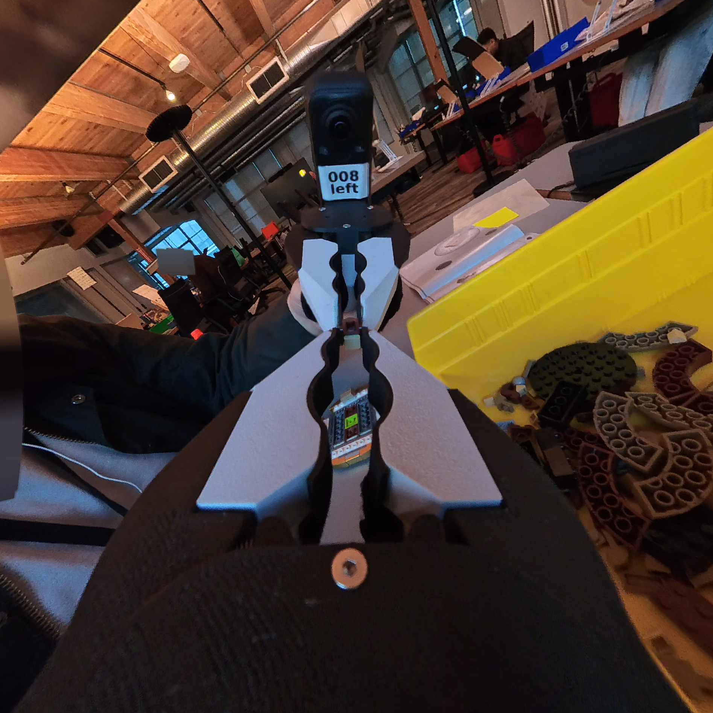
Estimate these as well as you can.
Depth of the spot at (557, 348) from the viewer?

0.249 m.

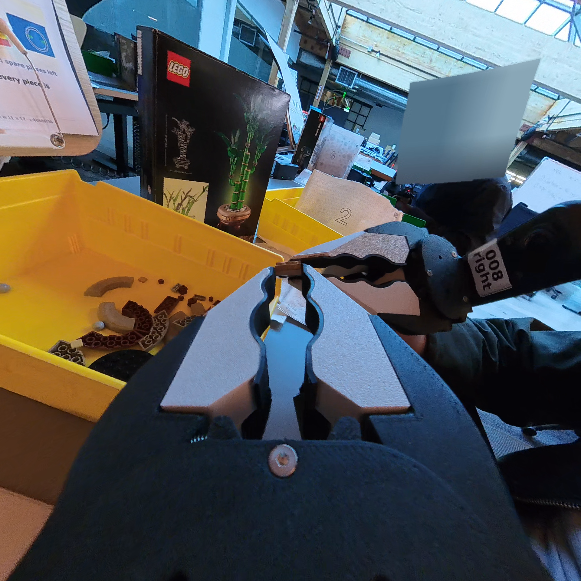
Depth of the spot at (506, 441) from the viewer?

0.432 m.

